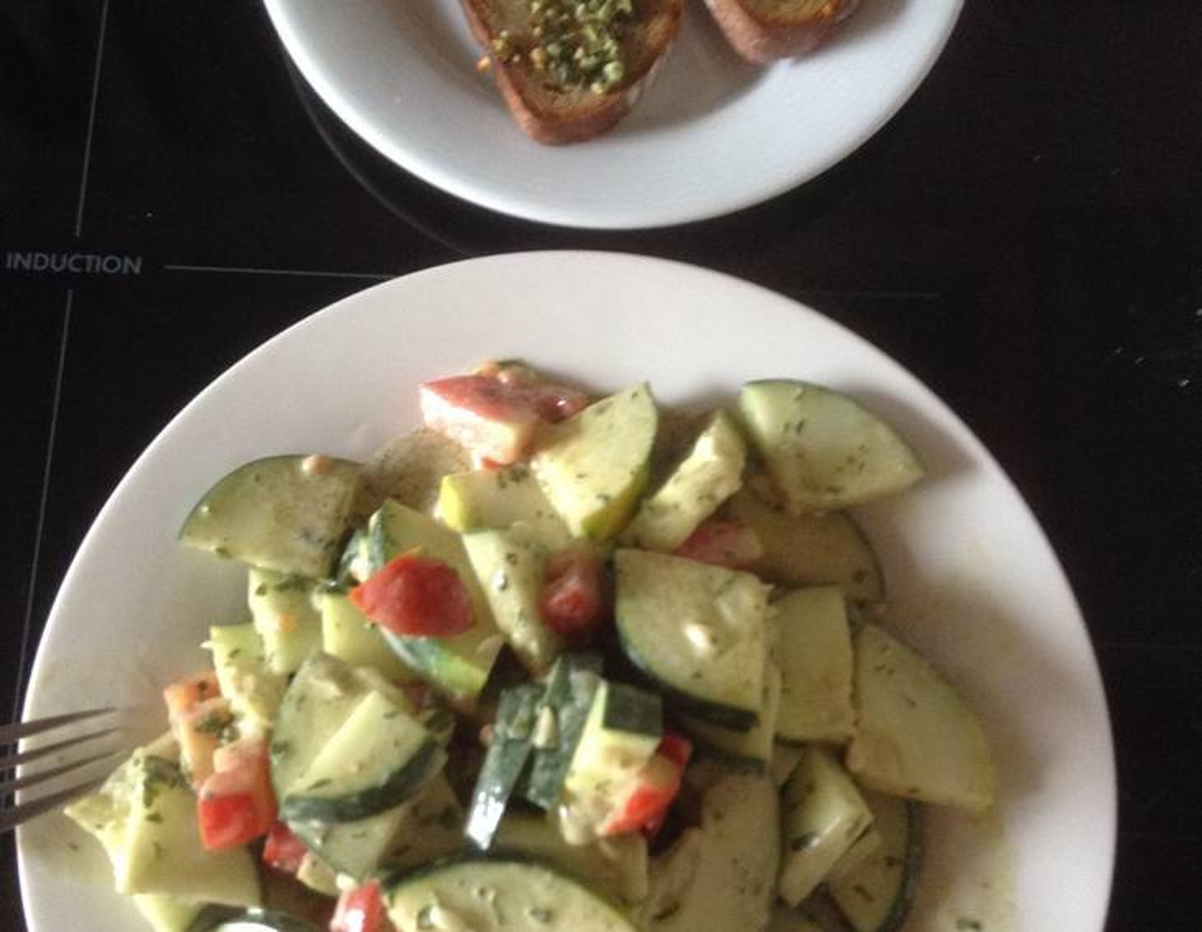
[request] How long is the cucumber slice near <438, 652>, measured along its longest visible side? A rough figure will do.
[reply] close to 5 cm
[request] How long is the red tomato piece near <494, 410>, measured along its longest visible side? A rough figure will do.
[reply] close to 4 cm
[request] Check whether the red tomato piece near <494, 410> measures more than 5 cm from side to side.
[reply] Nope
[request] depth of the red tomato piece near <494, 410>
A rough figure will do.
[reply] It's about 47 cm away.
[request] What's the range from the camera to the cucumber slice near <438, 652>? A rough figure will do.
[reply] About 46 cm from the camera.
